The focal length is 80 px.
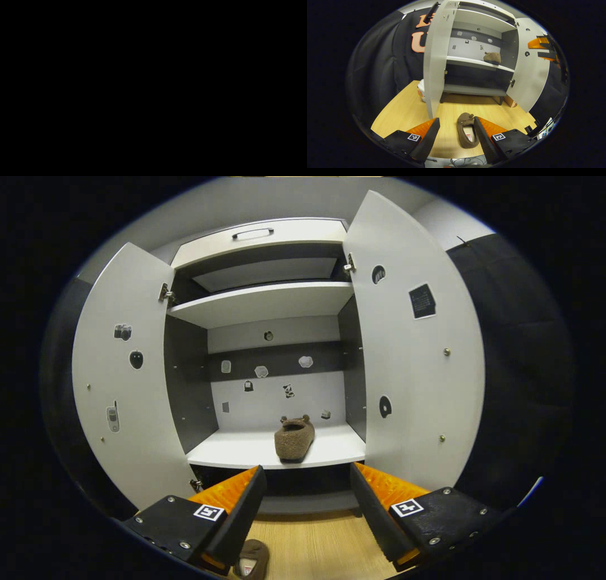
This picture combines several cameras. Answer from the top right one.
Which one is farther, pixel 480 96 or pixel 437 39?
pixel 480 96

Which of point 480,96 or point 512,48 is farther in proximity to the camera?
point 480,96

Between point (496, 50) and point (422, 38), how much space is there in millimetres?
894

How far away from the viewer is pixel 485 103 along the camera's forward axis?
1.915 feet

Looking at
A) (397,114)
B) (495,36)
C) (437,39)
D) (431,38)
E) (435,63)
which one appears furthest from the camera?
(495,36)

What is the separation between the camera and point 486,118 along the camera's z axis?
1.397 ft

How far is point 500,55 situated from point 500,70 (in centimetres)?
18.3

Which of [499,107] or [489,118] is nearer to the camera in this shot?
[489,118]

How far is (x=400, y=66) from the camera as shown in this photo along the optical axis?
811 mm

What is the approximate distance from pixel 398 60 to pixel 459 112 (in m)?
1.056

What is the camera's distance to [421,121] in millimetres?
349

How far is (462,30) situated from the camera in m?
0.549

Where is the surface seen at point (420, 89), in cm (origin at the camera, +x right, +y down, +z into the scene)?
(-23.7, 3.1, 45.4)

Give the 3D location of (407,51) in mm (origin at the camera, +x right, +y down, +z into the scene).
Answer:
(-651, -519, 745)

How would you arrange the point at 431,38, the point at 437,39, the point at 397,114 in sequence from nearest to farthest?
the point at 431,38, the point at 437,39, the point at 397,114

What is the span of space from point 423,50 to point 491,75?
0.882m

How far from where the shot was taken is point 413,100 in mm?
506

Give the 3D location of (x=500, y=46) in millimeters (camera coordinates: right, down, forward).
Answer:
(492, -488, 619)

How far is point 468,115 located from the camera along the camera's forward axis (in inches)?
14.77

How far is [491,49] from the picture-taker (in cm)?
65.0

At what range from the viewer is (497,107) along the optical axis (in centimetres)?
53.9

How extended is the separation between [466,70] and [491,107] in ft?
1.563

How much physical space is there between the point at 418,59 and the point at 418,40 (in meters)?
0.298
